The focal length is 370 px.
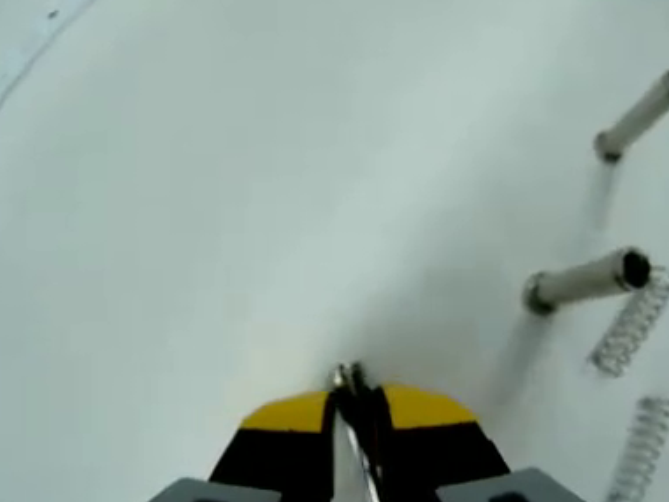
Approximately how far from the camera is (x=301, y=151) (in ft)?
0.482

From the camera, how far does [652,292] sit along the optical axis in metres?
0.122

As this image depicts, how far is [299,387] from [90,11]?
0.283 meters

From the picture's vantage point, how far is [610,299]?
12.4 centimetres

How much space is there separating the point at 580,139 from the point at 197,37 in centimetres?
20.1

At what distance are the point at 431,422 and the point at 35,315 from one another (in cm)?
18.2

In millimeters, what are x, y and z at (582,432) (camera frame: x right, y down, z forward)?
(98, 77, 113)

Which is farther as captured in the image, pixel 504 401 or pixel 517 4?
pixel 517 4

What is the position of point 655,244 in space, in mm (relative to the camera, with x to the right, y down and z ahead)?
(149, 1, 126)

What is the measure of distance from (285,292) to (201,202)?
0.051 metres

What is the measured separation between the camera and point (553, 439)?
0.376 feet

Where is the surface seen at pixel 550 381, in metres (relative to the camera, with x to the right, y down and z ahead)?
(0.082, 0.052, 0.120)

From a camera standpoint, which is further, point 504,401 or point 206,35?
point 206,35

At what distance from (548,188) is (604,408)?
98 millimetres

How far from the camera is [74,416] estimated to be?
12.9cm

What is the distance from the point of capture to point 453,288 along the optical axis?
5.16 inches

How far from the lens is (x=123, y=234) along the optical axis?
0.145 meters

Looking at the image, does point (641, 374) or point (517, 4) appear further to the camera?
point (517, 4)

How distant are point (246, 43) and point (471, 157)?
0.123 m

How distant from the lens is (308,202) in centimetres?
14.2

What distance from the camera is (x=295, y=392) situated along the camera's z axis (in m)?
0.128
